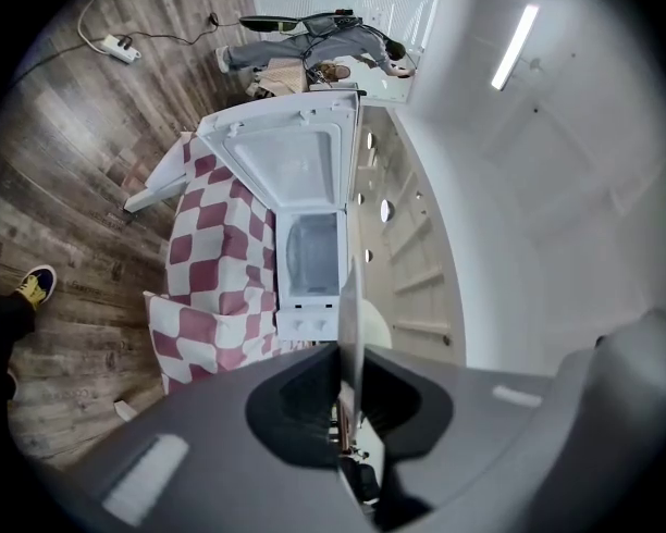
From the camera, how far is the point at <290, 267>? Reply in plain English. Answer: Seen from the camera, the point at <290, 267> lies at a depth of 22.3 inches.
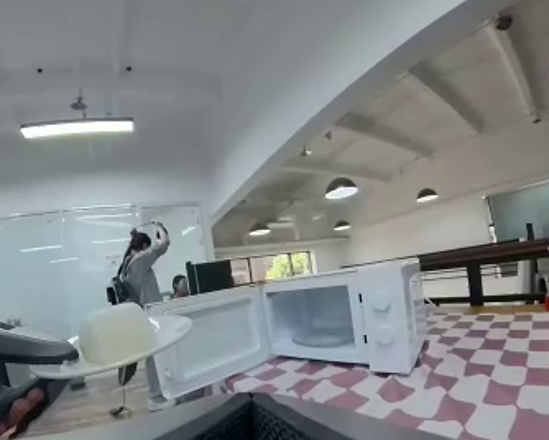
From the camera, how far is the point at <74, 145>? Reply in plain English. Answer: Seen from the camera, the point at <74, 145> lies at a depth of 123.1 inches.
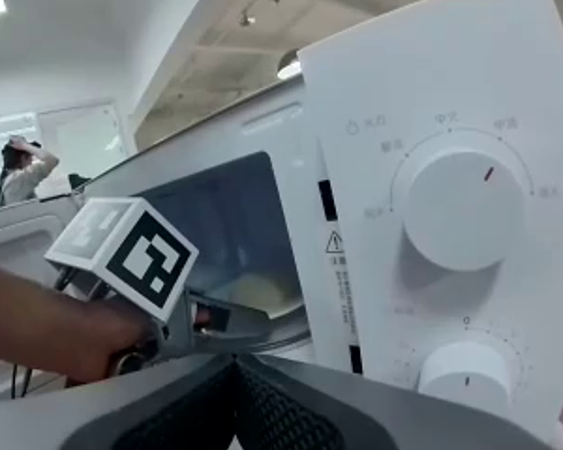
From the camera, how far is the point at <220, 152>? Reply in plain English. Answer: Seen from the camera, the point at <220, 152> lies at a depth of 6.9 inches.
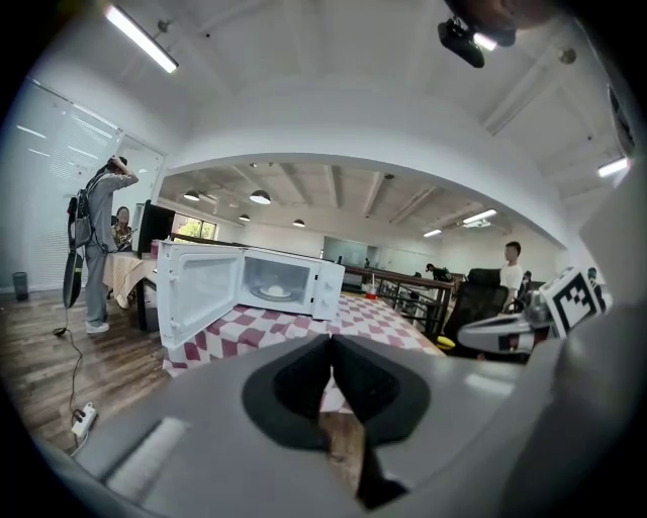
From the camera, how far is the point at <414, 249>? Reply in plain English. Answer: Seen from the camera, the point at <414, 249> lies at a depth of 188.8 inches.
